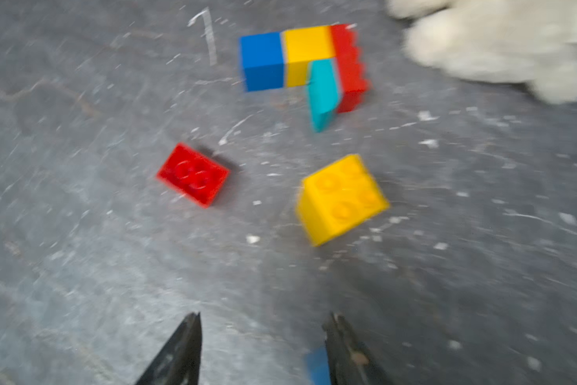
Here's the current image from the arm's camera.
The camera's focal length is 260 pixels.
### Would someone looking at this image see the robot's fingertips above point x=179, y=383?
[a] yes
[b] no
a

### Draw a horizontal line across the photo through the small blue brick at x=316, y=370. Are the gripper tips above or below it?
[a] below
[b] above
b

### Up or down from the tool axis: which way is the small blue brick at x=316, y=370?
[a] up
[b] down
b

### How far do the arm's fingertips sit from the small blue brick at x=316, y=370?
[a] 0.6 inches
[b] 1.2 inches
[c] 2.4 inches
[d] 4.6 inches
d

